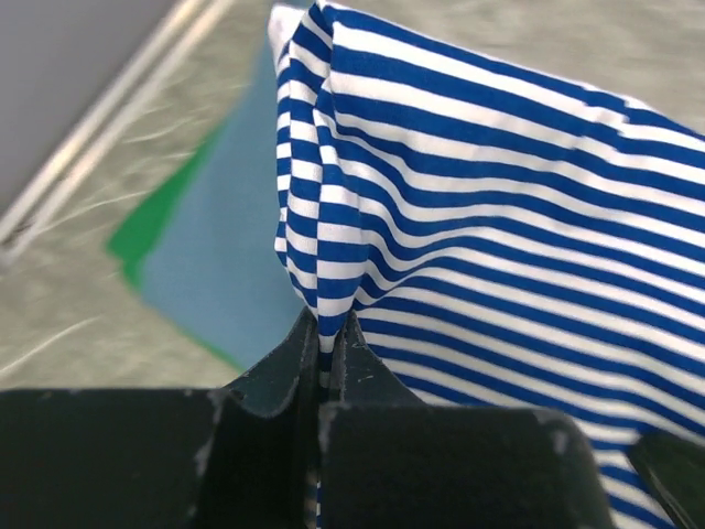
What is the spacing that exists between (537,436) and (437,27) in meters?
0.30

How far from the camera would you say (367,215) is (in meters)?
0.13

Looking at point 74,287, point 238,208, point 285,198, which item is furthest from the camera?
point 74,287

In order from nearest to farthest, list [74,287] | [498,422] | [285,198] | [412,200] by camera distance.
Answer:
1. [498,422]
2. [285,198]
3. [412,200]
4. [74,287]

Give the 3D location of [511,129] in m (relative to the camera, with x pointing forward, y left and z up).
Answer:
(0.142, -0.053, 0.046)

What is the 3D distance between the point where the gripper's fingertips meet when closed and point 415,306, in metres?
0.03

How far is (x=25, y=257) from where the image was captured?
29.0cm

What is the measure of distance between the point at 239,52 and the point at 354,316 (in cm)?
22.6

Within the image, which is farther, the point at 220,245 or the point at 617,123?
the point at 220,245

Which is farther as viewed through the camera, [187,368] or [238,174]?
[187,368]

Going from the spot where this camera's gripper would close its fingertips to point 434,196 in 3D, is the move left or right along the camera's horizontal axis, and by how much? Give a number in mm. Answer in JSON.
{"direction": "right", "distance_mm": 34}

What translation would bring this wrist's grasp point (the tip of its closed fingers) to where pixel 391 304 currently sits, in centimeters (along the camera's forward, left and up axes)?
(1.0, -2.1, 0.4)

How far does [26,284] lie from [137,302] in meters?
0.08

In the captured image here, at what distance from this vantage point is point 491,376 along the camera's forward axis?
0.16 meters

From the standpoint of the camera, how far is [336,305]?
0.393ft

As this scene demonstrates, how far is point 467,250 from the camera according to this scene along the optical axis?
158mm

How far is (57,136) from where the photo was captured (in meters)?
0.30

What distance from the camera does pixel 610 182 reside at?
0.15 meters

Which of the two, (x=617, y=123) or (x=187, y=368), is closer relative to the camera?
(x=617, y=123)

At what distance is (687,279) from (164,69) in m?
0.31

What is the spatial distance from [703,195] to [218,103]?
262 mm

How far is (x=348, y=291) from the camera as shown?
0.12m

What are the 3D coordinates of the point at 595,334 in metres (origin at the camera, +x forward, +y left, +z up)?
(0.155, -0.089, -0.024)

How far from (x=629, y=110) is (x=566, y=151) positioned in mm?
25

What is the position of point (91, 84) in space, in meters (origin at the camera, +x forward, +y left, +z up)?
(0.300, 0.182, 0.129)

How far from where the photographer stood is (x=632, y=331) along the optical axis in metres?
0.15

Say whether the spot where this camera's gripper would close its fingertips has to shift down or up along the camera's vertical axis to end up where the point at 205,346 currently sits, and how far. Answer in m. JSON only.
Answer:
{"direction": "down", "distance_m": 0.036}
